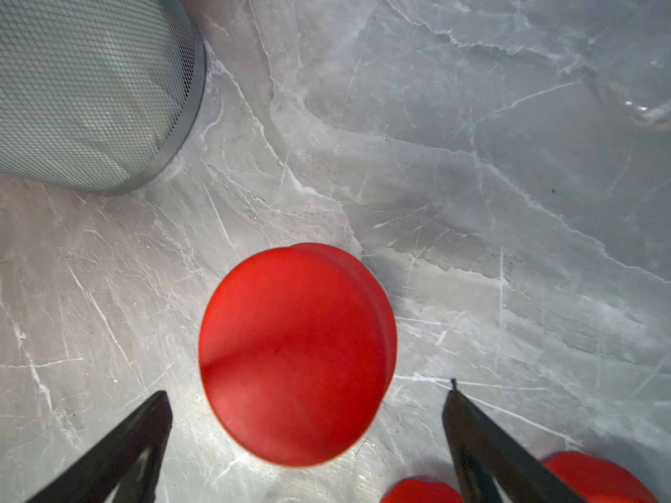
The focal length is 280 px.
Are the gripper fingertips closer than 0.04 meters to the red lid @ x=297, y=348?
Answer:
Yes.
